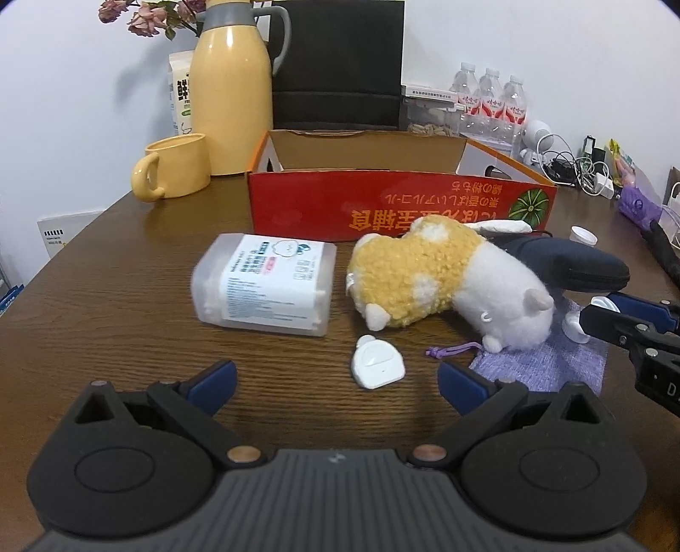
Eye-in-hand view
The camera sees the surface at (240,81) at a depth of 15.0 inches.
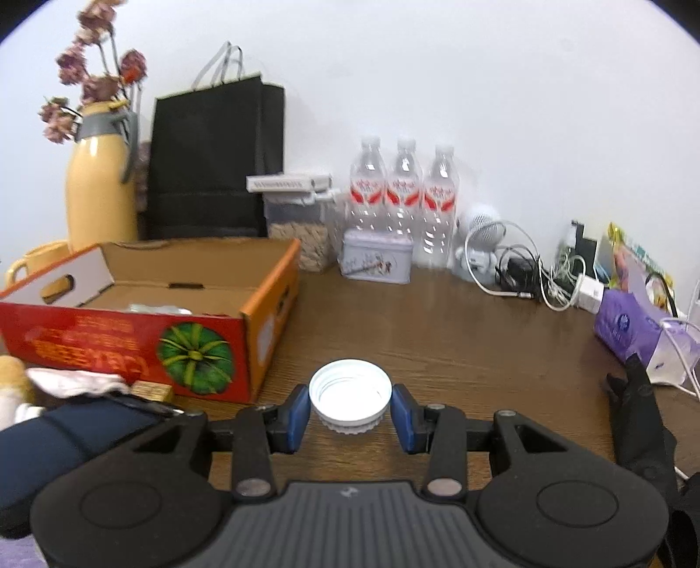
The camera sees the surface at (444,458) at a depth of 2.7 inches.
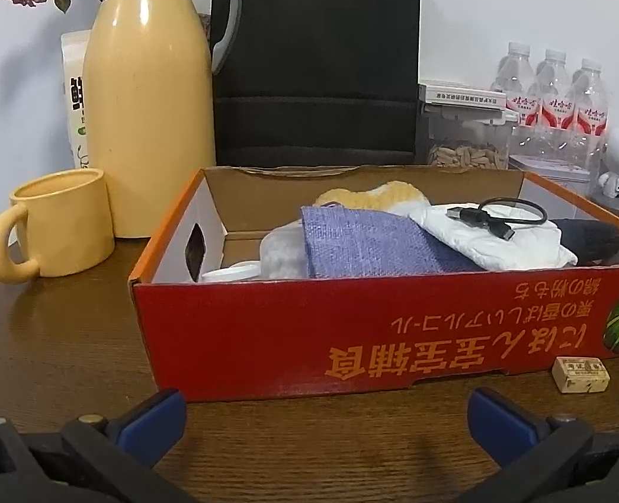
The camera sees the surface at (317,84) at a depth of 19.6 inches.
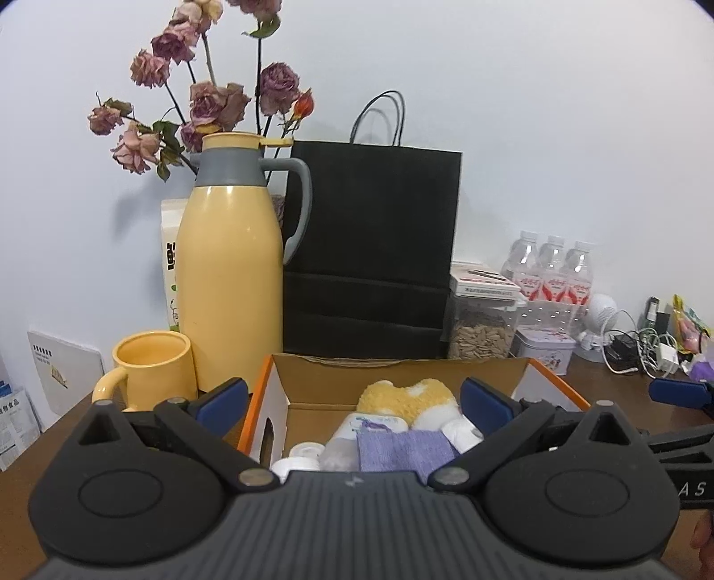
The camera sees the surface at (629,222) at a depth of 20.5 inches.
